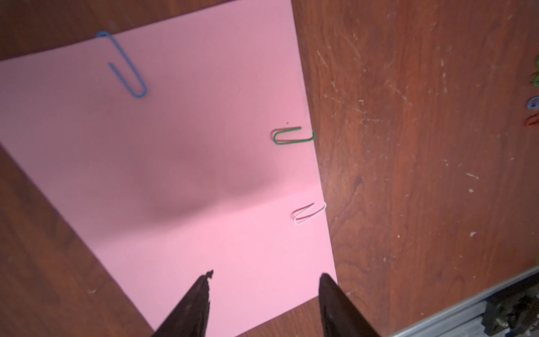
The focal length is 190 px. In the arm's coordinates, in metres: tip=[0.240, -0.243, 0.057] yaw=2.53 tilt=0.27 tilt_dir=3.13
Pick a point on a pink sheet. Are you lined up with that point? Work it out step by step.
Pink sheet: at (165, 174)
Going straight down, the gripper lands at: (251, 228)
Gap right in the picture ≈ -0.051 m
Gap up in the picture ≈ 0.043 m
Picture right, in the arm's axes = (cos(yaw), sin(yaw)) = (cos(2.53), sin(2.53)) = (-0.819, 0.574)
Picture up, in the arm's axes = (-sin(yaw), cos(yaw)) = (-0.574, -0.819)
Move = gap right × picture right + gap up × picture up = -0.051 × (-0.819, 0.574) + 0.043 × (-0.574, -0.819) = (0.017, -0.064) m
Goal = tip + move = (0.240, -0.243) + (0.017, -0.064) = (0.257, -0.307) m
Length of the move = √(0.017² + (-0.064)²) = 0.066 m
Lined up (within 0.02 m)? 0.066 ≥ 0.02, so no
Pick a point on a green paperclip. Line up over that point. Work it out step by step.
Green paperclip: at (294, 129)
Going straight down, the gripper lands at: (251, 228)
Gap right in the picture ≈ 0.029 m
Gap up in the picture ≈ 0.065 m
Picture right, in the arm's axes = (cos(yaw), sin(yaw)) = (cos(2.53), sin(2.53)) = (-0.819, 0.574)
Picture up, in the arm's axes = (-sin(yaw), cos(yaw)) = (-0.574, -0.819)
Move = gap right × picture right + gap up × picture up = 0.029 × (-0.819, 0.574) + 0.065 × (-0.574, -0.819) = (-0.061, -0.037) m
Goal = tip + move = (0.240, -0.243) + (-0.061, -0.037) = (0.179, -0.280) m
Length of the move = √((-0.061)² + (-0.037)²) = 0.071 m
Lined up before moving (within 0.02 m)? 0.071 ≥ 0.02, so no
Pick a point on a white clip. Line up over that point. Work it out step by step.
White clip: at (298, 220)
Going straight down, the gripper lands at: (251, 228)
Gap right in the picture ≈ 0.035 m
Gap up in the picture ≈ 0.002 m
Picture right, in the arm's axes = (cos(yaw), sin(yaw)) = (cos(2.53), sin(2.53)) = (-0.819, 0.574)
Picture up, in the arm's axes = (-sin(yaw), cos(yaw)) = (-0.574, -0.819)
Move = gap right × picture right + gap up × picture up = 0.035 × (-0.819, 0.574) + 0.002 × (-0.574, -0.819) = (-0.030, 0.018) m
Goal = tip + move = (0.240, -0.243) + (-0.030, 0.018) = (0.210, -0.225) m
Length of the move = √((-0.030)² + 0.018²) = 0.035 m
Lined up before moving (within 0.02 m)? 0.035 ≥ 0.02, so no
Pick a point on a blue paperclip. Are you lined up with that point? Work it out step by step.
Blue paperclip: at (102, 34)
Going straight down, the gripper lands at: (251, 228)
Gap right in the picture ≈ -0.067 m
Gap up in the picture ≈ 0.108 m
Picture right, in the arm's axes = (cos(yaw), sin(yaw)) = (cos(2.53), sin(2.53)) = (-0.819, 0.574)
Picture up, in the arm's axes = (-sin(yaw), cos(yaw)) = (-0.574, -0.819)
Move = gap right × picture right + gap up × picture up = -0.067 × (-0.819, 0.574) + 0.108 × (-0.574, -0.819) = (-0.007, -0.127) m
Goal = tip + move = (0.240, -0.243) + (-0.007, -0.127) = (0.233, -0.370) m
Length of the move = √((-0.007)² + (-0.127)²) = 0.127 m
Lined up (within 0.02 m)? 0.127 ≥ 0.02, so no
